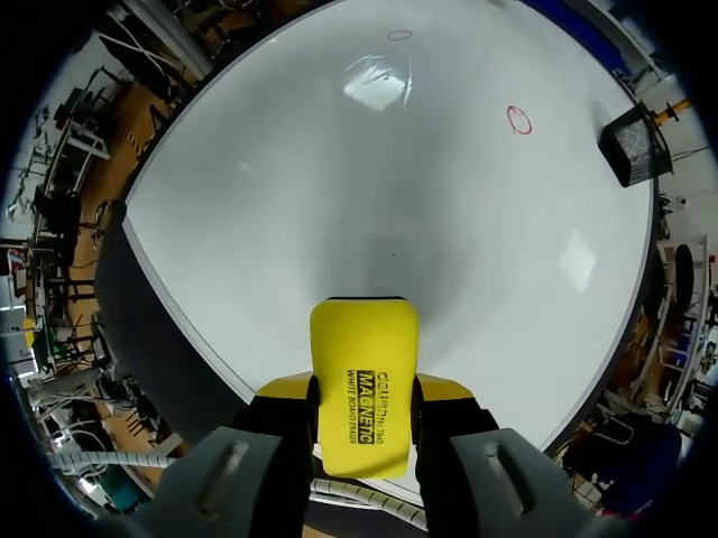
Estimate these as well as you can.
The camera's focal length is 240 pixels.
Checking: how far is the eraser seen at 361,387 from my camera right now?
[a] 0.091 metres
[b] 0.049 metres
[a] 0.091 metres
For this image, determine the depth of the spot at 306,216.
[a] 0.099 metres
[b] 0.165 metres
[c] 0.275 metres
[b] 0.165 metres
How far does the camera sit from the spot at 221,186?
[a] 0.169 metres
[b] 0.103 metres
[a] 0.169 metres
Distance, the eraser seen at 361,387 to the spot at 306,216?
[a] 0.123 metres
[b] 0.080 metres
[a] 0.123 metres
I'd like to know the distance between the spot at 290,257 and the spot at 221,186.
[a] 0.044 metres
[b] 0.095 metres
[b] 0.095 metres
